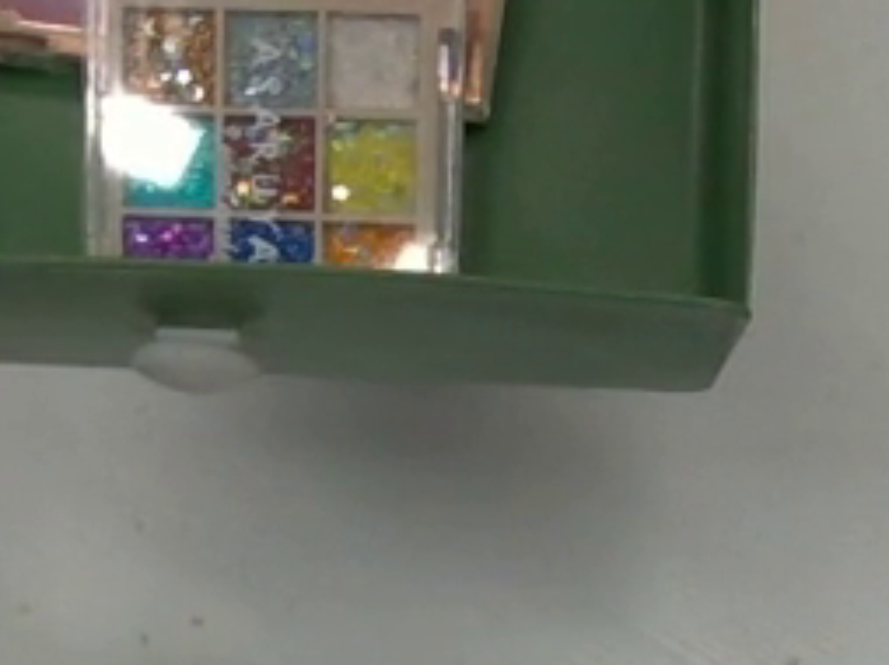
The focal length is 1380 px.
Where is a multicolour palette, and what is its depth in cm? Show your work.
Position in the image: (274, 110)
Opposite edges: (88, 110), (459, 121)
Size in pixels = sqrt((459 - 88)**2 + (121 - 110)**2) = 371 px
Real size ~ 6.9 cm
Depth = focal length * real size / size in pixels = 1380 * 6.9 / 371 = 25.7 cm
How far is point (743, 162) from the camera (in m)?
0.222
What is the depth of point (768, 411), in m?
0.409
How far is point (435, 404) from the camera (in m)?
0.408
